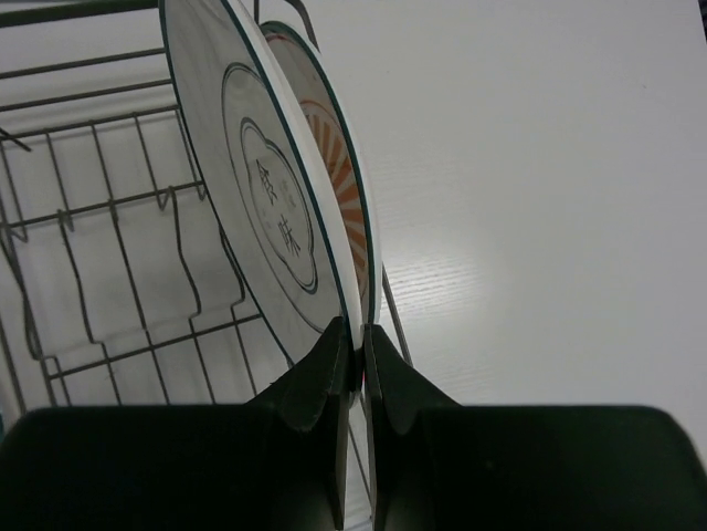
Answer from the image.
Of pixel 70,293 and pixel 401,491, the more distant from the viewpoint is pixel 70,293.
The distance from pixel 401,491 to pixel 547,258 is 392 millimetres.
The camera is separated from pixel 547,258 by 409 millimetres.
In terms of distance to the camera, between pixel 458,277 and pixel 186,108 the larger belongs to pixel 458,277.
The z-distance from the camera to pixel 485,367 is 387 millimetres.
